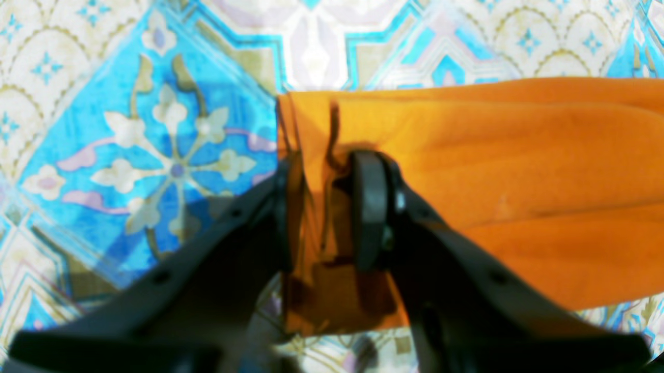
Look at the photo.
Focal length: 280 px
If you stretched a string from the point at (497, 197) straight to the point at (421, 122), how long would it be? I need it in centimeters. 4.7 centimetres
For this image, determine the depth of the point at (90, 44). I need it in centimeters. 11.2 centimetres
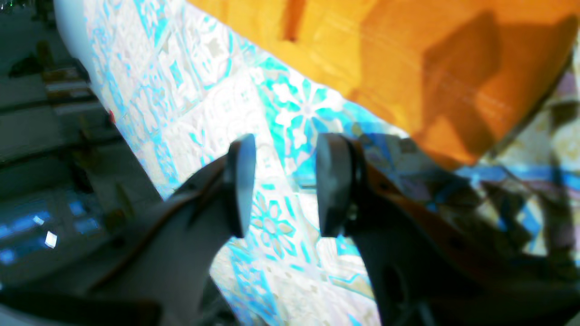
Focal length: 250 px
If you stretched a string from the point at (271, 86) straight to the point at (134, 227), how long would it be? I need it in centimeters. 13.5 centimetres
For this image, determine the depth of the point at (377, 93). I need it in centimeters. 11.9 centimetres
